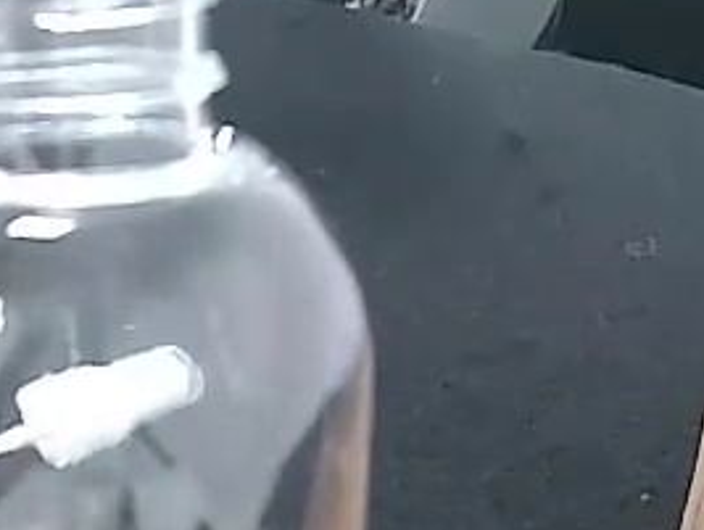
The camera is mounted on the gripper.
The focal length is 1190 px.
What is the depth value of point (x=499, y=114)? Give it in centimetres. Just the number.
39.0

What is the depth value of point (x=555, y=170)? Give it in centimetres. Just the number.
37.0

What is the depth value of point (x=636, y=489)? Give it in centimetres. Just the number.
27.8

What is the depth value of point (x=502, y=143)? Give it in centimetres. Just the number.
37.7

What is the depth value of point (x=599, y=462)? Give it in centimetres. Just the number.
28.3

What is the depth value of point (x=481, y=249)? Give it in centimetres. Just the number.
33.8

